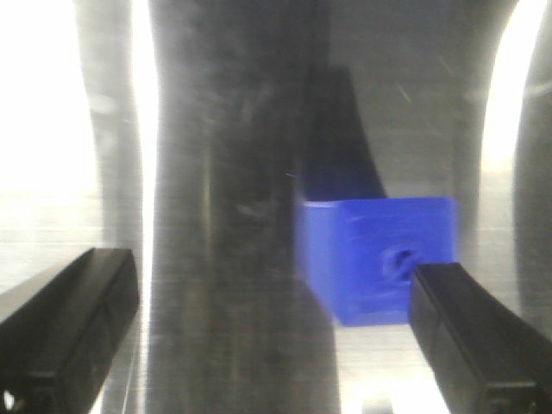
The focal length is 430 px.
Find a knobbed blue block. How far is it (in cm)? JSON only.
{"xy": [360, 247], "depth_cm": 15.5}
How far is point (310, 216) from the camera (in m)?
0.21
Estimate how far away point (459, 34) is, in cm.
23.1
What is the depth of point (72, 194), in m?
0.22
